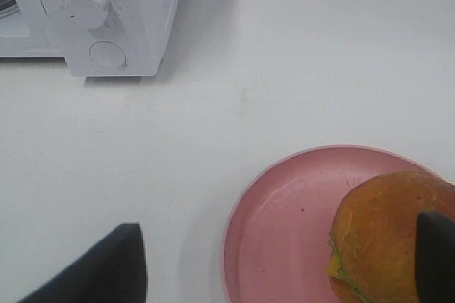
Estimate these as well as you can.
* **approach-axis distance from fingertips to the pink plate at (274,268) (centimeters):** 22.1
